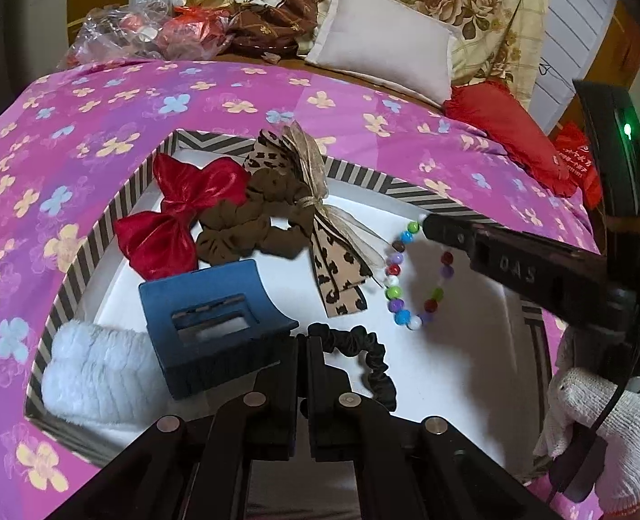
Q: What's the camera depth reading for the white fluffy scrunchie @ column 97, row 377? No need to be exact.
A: 0.08 metres
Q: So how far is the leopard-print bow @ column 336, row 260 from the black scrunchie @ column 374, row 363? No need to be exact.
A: 0.06 metres
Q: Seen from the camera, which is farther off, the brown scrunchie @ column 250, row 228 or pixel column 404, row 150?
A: pixel column 404, row 150
